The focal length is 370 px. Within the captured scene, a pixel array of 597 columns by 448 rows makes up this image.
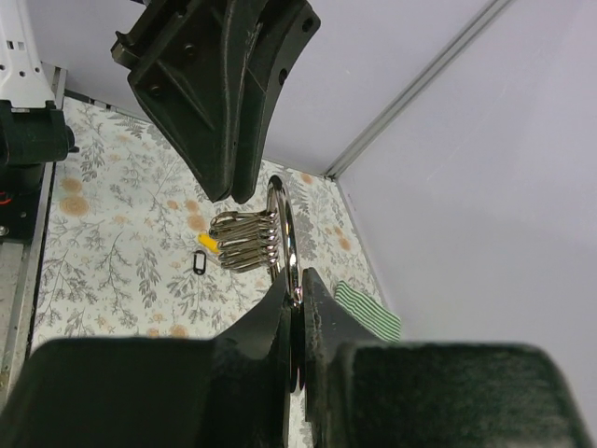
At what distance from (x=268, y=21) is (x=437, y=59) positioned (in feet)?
2.712

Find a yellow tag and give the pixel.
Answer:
(210, 243)

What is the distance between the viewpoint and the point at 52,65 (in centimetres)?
68.7

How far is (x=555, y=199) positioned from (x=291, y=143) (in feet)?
2.078

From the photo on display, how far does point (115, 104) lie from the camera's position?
2.574 feet

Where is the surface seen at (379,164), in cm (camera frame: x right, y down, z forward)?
(21.6, -17.7, 101.9)

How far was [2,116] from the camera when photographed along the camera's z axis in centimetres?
40.3

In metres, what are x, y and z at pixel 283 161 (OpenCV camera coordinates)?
(-0.052, -0.184, 1.018)

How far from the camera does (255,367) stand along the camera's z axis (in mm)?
43

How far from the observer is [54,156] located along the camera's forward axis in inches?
17.99

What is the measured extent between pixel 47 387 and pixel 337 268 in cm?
84.6

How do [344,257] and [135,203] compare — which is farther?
[344,257]

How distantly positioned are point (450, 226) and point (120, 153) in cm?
70.1

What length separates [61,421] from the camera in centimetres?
3.0

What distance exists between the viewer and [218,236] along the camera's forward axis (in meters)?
0.182

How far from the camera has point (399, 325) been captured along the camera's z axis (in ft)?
2.797

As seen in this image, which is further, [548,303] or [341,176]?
[341,176]

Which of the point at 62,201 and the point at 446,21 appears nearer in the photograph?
the point at 62,201
